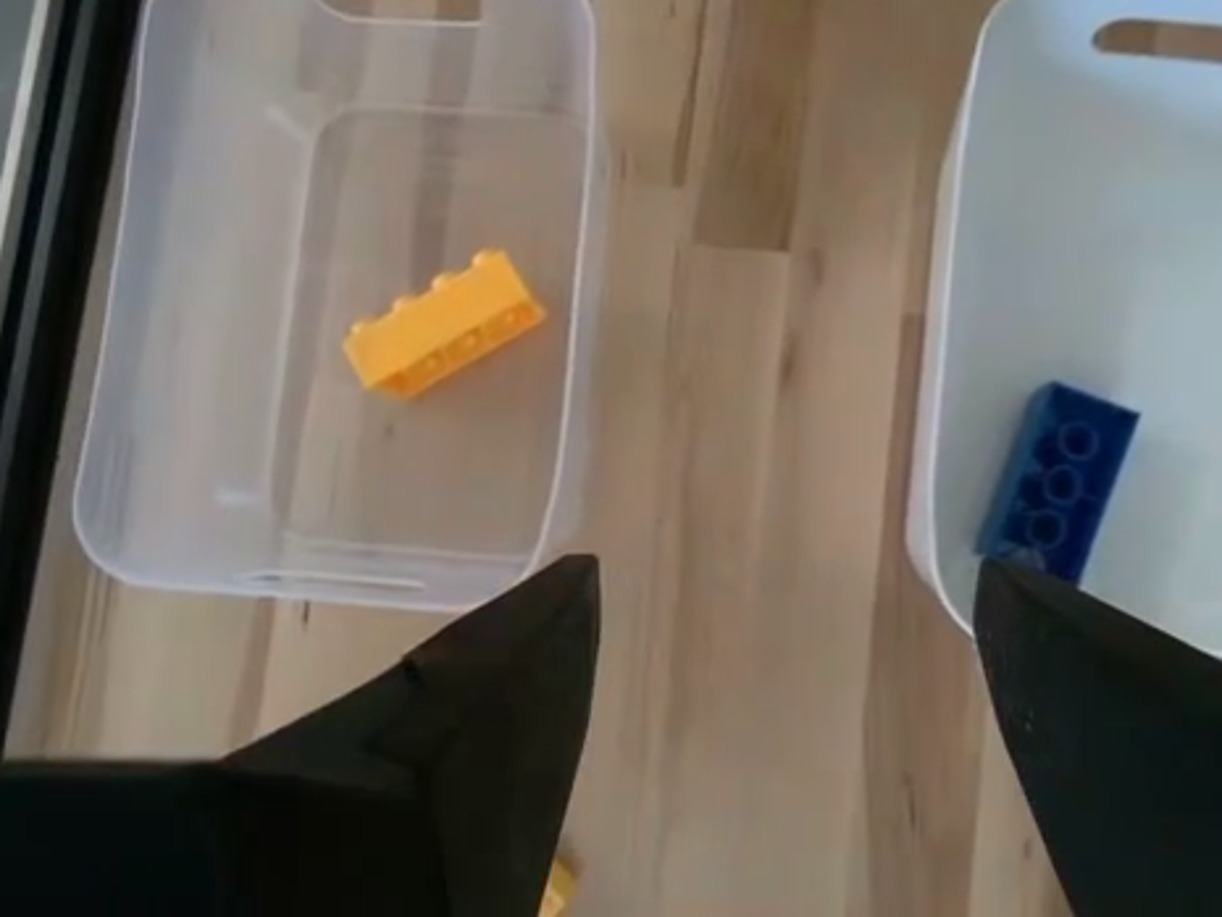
To keep a tool well away from the yellow block near (440, 324), on which side of the blue block near (1055, 476) should it wait, right or left in the image?
Right
If this photo were flipped top-to-bottom, which side of the blue block near (1055, 476) would the yellow block near (440, 324) be on: left or right?
Left
